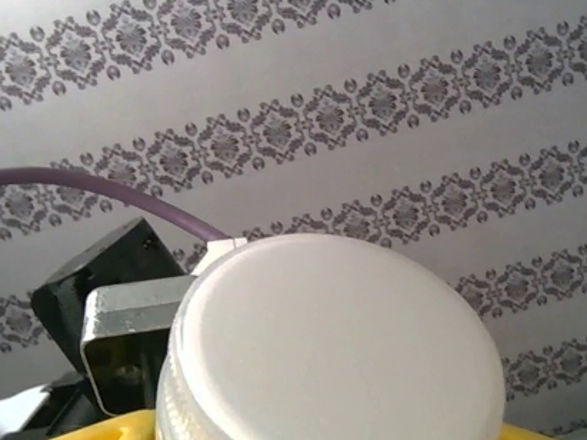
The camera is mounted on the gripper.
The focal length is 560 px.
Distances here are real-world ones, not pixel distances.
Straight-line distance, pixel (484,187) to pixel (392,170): 11.5 cm.
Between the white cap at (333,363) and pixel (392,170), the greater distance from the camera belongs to pixel (392,170).
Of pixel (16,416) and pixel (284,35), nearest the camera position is pixel (16,416).
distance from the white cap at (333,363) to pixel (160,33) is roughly 57.0 cm
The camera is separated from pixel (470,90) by 62.0 cm.
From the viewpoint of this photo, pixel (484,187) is 65.7 cm away.
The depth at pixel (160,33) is 57.7 cm.
